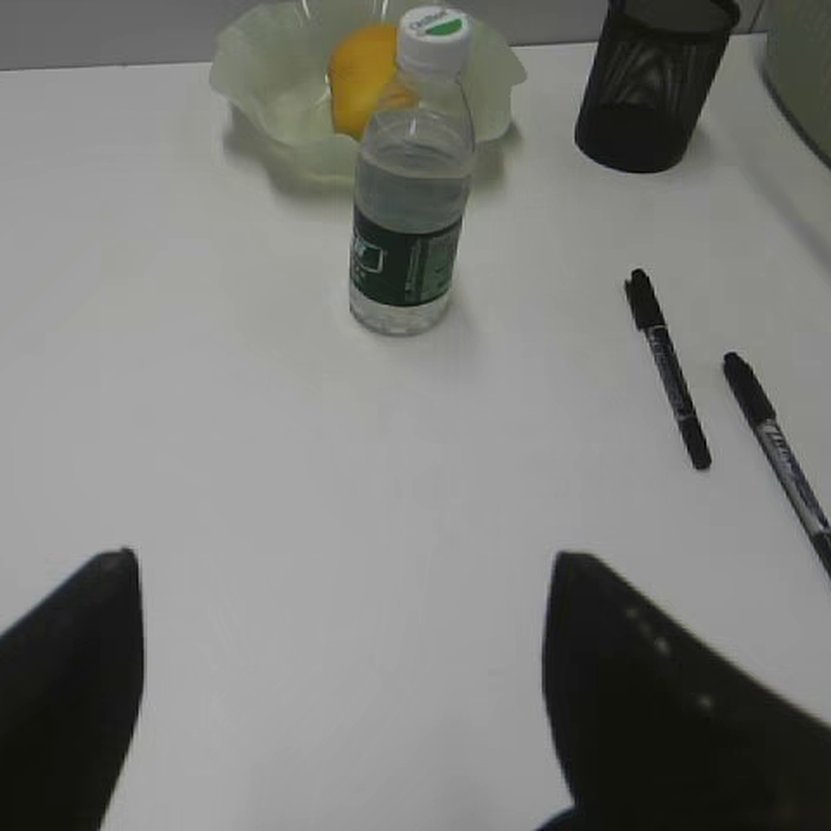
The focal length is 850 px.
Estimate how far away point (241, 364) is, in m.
0.472
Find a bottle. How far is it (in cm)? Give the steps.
Location: (416, 156)
Edges: (357, 161), (470, 179)
Size in pixels = √((470 - 357)² + (179 - 161)²) = 114 px
Actual size ≈ 5.6 cm
Depth = focal length × actual size / size in pixels = 850 × 5.6 / 114 = 41.8 cm
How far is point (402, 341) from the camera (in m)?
0.487
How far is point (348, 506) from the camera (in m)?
0.413
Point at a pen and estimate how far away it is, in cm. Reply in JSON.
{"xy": [759, 411], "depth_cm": 45.0}
